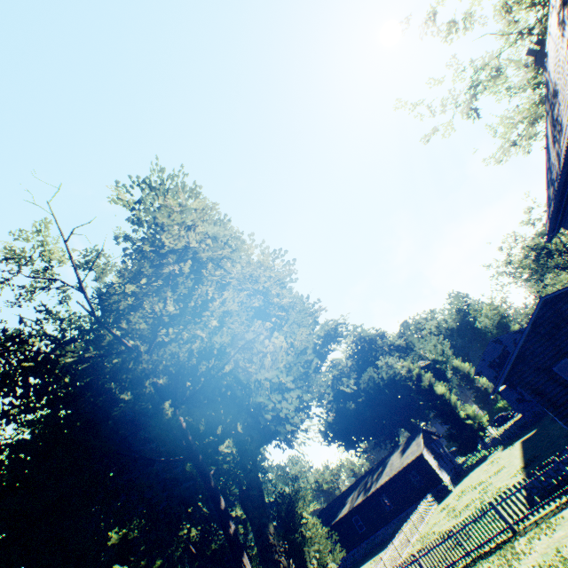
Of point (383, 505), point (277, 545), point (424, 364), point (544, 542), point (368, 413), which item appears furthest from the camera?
point (424, 364)

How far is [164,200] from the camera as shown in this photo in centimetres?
1388

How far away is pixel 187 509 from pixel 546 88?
36.5 meters

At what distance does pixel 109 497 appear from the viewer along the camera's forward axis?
542 inches

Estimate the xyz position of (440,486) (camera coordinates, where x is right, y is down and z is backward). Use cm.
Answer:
(1784, 2310, -3234)

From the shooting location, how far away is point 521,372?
59.9 ft

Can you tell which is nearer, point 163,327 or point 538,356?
point 163,327

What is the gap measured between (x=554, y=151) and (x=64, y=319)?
677 inches

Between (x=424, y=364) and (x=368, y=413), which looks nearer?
(x=368, y=413)

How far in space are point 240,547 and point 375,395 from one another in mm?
44537

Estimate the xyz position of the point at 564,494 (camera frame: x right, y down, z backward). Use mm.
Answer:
(12209, 9190, -12383)

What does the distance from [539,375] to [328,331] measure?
958 inches

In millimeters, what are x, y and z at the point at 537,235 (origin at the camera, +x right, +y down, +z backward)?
(42490, -8111, -47625)

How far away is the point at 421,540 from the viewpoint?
22812 mm

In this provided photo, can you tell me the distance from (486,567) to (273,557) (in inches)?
639

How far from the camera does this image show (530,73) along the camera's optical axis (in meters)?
19.5

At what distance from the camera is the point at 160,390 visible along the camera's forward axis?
12.4m

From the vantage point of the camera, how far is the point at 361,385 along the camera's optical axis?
50.9m

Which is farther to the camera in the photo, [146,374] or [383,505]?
[383,505]

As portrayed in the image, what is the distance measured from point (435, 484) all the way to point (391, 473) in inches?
185

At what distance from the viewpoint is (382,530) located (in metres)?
34.6

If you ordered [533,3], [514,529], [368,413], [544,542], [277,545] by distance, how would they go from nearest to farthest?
[544,542], [514,529], [533,3], [277,545], [368,413]

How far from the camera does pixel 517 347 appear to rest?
1827 centimetres
